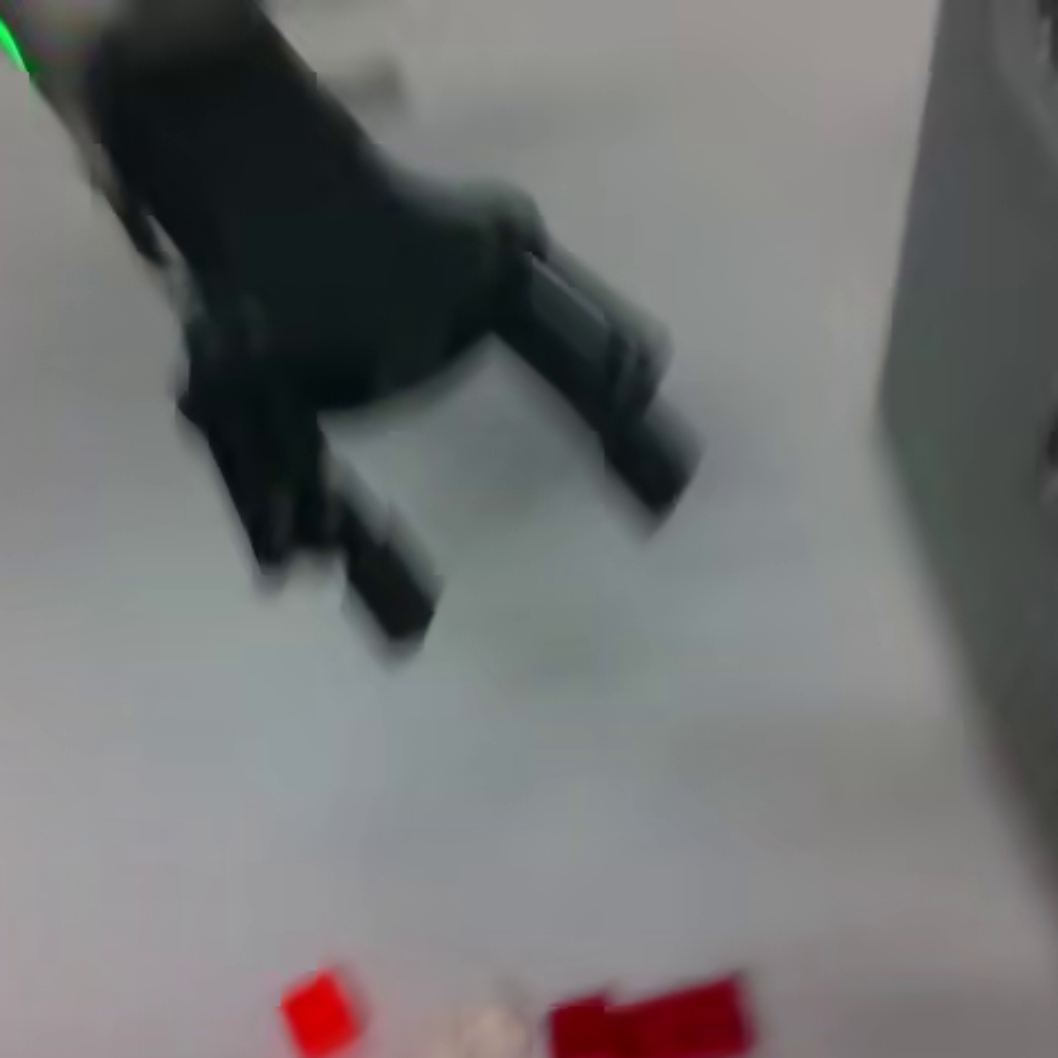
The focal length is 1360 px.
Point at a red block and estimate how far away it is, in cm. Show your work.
Pixel: (322, 1016)
Endpoints: (291, 1032), (351, 1002)
Span in pixels = √((351 - 291)² + (1032 - 1002)²) = 67 px
Real span ≈ 1.6 cm
Distance from the camera = focal length · real span / span in pixels = 1360 · 1.6 / 67 = 32.5 cm
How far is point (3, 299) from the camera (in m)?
0.530
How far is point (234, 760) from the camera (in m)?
0.391
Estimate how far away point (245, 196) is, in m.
0.307
